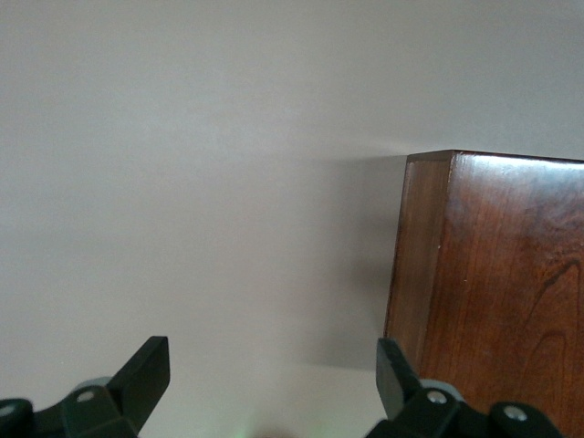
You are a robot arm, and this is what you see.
**Question:** The box located at (493, 292) is how far from the camera (cm)? Round it. Write numbers in words.
**Answer:** Forty-two centimetres

**Question:** In this picture, how far from the camera is pixel (318, 329) (cm)? Round it. Write numbers in words.
**Answer:** Sixty-seven centimetres

**Question:** Measure how much further back pixel (476, 129) is relative to pixel (468, 170). Measure in cm. Round it. Write numbers in words.
**Answer:** Nineteen centimetres

**Question:** What's the camera's distance to pixel (151, 96) (cm)? Round it. Write numbers in words.
**Answer:** Sixty-two centimetres

